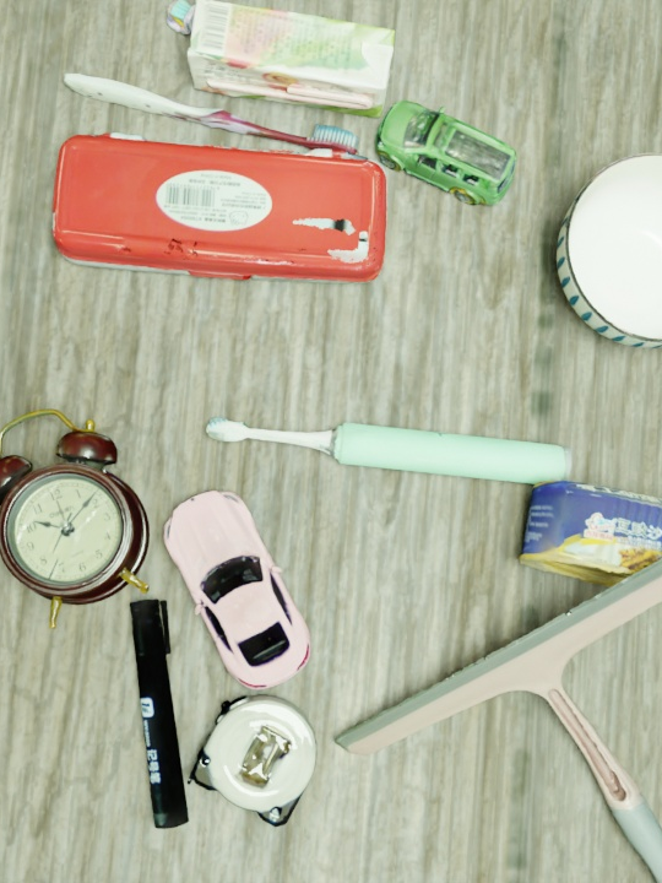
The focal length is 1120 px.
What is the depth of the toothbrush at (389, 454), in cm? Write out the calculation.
Edges: (205, 428), (570, 467)
True size parallel to the image plane ≈ 22.4 cm
Apparent size = sqrt((570 - 205)^2 + (467 - 428)^2) = 367 px
Depth = focal length * true size / apparent size = 1120 * 22.4 / 367 = 68.4 cm
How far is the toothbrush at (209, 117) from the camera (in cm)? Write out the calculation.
Edges: (63, 78), (355, 154)
True size parallel to the image plane ≈ 18.8 cm
Apparent size = sqrt((355 - 63)^2 + (154 - 78)^2) = 302 px
Depth = focal length * true size / apparent size = 1120 * 18.8 / 302 = 69.7 cm
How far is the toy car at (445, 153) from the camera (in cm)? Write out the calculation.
Edges: (380, 123), (510, 184)
True size parallel to the image plane ≈ 9.0 cm
Apparent size = sqrt((510 - 380)^2 + (184 - 123)^2) = 144 px
Depth = focal length * true size / apparent size = 1120 * 9.0 / 144 = 70.0 cm
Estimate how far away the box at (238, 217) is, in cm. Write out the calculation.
Edges: (53, 195), (387, 227)
True size parallel to the image plane ≈ 20.5 cm
Apparent size = sqrt((387 - 53)^2 + (227 - 195)^2) = 336 px
Depth = focal length * true size / apparent size = 1120 * 20.5 / 336 = 68.3 cm
